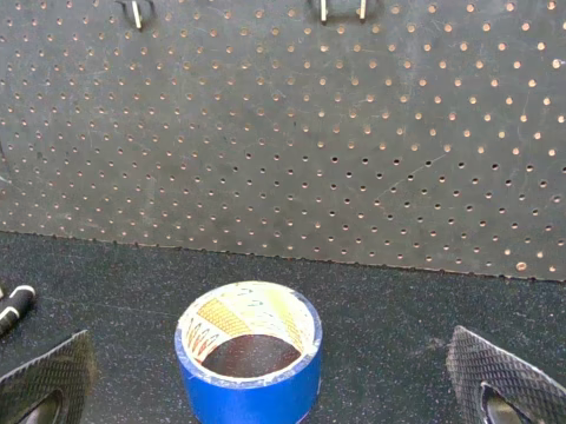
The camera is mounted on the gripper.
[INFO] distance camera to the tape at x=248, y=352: 28.8 cm
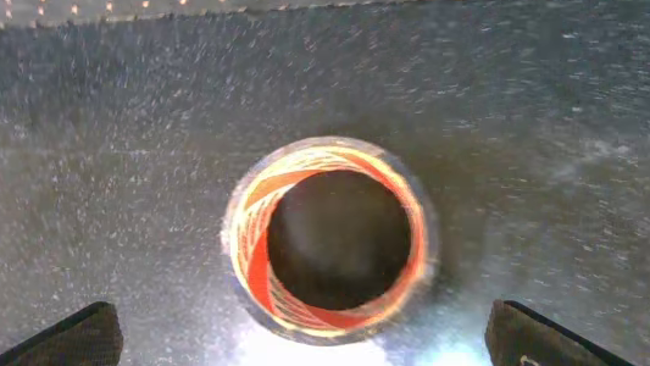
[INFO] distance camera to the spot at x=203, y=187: 23.6 cm
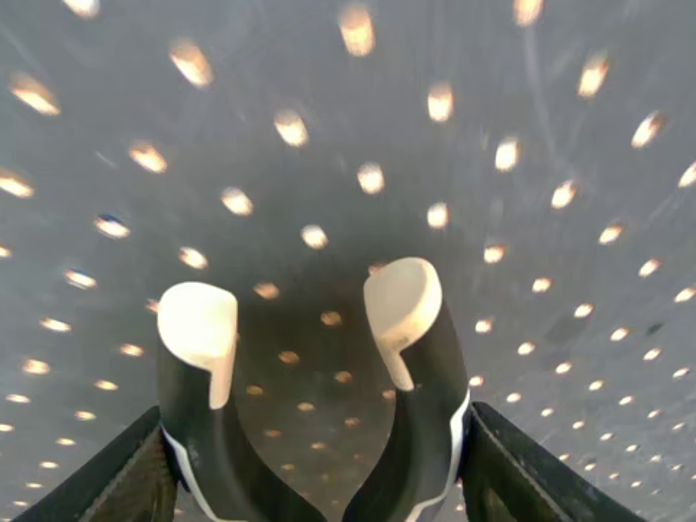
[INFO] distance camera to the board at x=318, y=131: 9.4 cm
